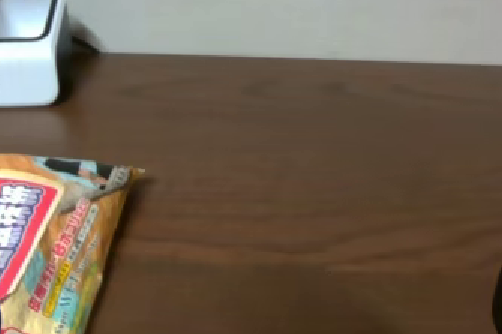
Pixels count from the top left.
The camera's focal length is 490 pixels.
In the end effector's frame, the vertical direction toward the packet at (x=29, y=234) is down.
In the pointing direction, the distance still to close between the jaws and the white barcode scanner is 0.392m.
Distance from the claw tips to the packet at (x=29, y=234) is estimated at 0.210m.
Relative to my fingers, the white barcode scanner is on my left.
